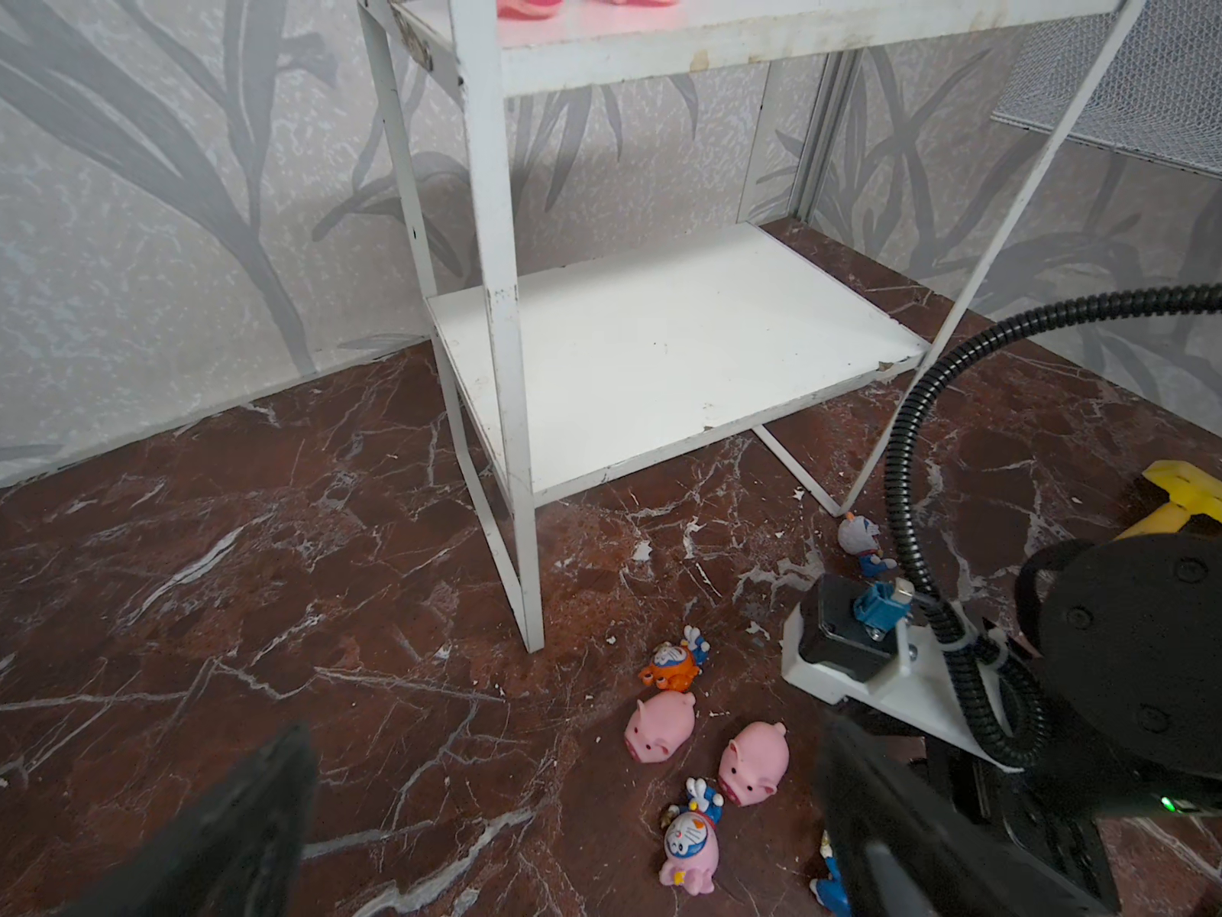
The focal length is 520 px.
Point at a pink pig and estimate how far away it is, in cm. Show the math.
Pixel: (754, 759)
Opposite edges: (720, 764), (787, 764)
Apparent size = 787 - 720 = 67 px
True size ≈ 4.0 cm
Depth = focal length · true size / apparent size = 520 · 4.0 / 67 = 31.0 cm
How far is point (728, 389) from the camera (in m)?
0.311
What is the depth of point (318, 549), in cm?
43.8
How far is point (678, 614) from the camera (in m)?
0.395
